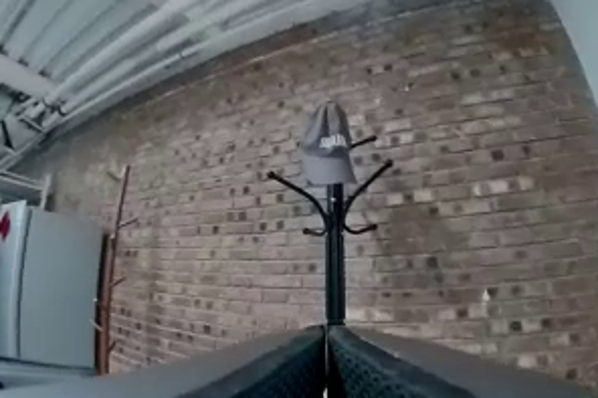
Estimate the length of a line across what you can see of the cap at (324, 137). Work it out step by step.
Actual size: about 21.7 cm
Opposite edges: (322, 106), (329, 185)
Size in pixels = sqrt((329 - 322)^2 + (185 - 106)^2) = 79 px
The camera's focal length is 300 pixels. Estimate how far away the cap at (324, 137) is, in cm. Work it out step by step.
Depth = focal length * actual size / size in pixels = 300 * 21.7 / 79 = 82.4 cm
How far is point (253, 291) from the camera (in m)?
1.26
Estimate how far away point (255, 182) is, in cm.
142.6
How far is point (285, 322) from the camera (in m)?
1.17
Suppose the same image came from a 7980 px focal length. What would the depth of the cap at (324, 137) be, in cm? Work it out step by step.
Depth = focal length * actual size / size in pixels = 7980 * 21.7 / 79 = 2192.0 cm
